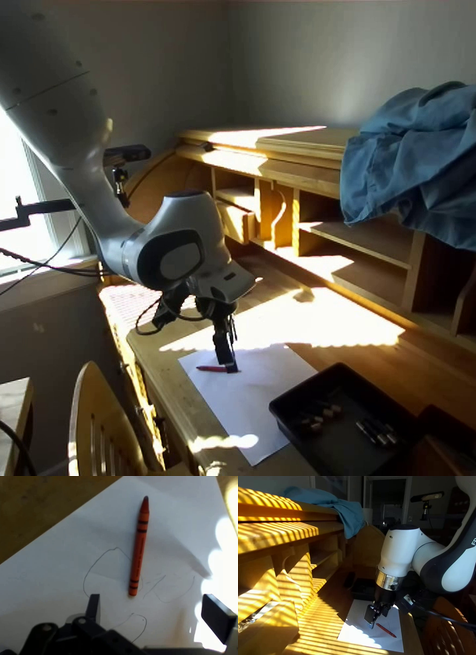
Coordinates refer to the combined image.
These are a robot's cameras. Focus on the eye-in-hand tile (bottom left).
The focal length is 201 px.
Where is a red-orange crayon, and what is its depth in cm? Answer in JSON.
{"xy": [138, 549], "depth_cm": 16.6}
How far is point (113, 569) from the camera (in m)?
0.179
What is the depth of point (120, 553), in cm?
17.2
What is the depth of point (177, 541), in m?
0.168
